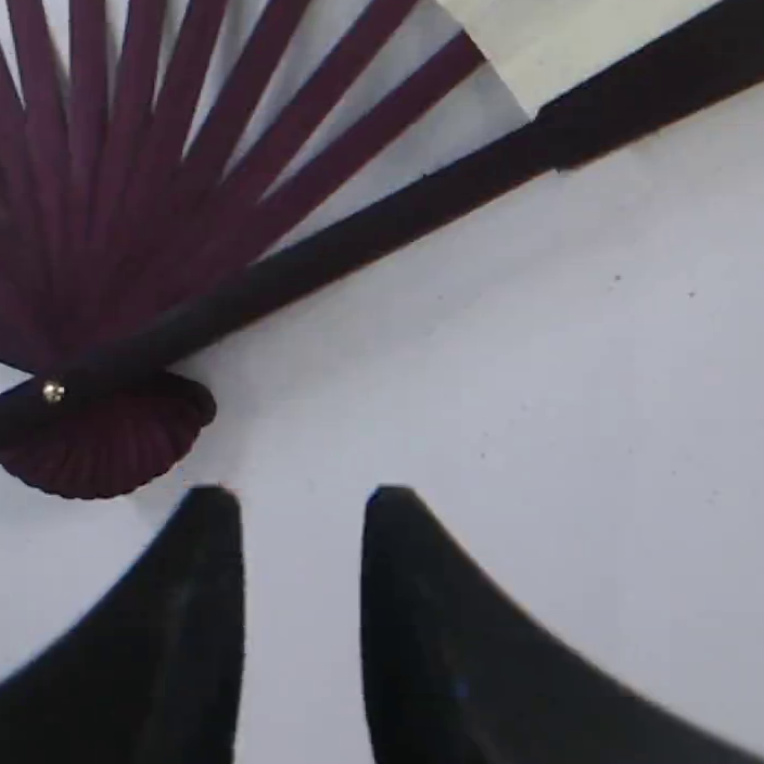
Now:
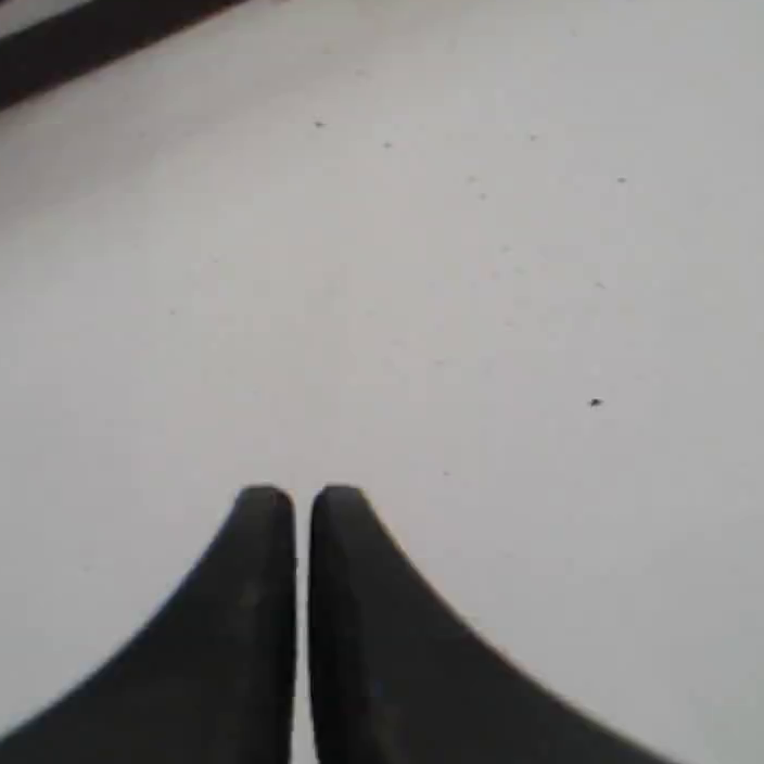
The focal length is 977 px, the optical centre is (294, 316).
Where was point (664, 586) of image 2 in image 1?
out of view
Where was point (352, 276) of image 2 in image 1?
[657, 422]
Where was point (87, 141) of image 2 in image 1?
[401, 302]
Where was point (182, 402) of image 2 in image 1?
[492, 539]
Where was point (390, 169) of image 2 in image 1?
[692, 318]
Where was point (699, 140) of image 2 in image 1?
out of view
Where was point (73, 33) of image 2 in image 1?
[386, 215]
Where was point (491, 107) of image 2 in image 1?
out of view
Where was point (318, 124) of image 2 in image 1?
[615, 278]
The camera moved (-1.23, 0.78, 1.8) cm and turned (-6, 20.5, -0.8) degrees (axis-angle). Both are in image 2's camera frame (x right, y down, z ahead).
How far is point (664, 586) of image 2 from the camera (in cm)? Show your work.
In image 1: out of view, so can't triangulate
Estimated depth ≈ 19.9 cm
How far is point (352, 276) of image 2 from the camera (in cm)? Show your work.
In image 1: (657, 422)
Lens distortion: small
Corrected for the turn = (657, 422) rotated by (6, -20.5, 0.8) degrees = (290, 317)
Shift in x = 290 - 352 = -62 px
Pixels from centre = 290 - 294 = -4 px
Depth = (focal length · move right - pixels from centre · move ahead) / shift = (977 · (-1.23) - (-4) · 1.8) / (-62) = (-1201.71 - (-7.2)) / (-62) = -1194.51 / (-62) = 19.3 cm
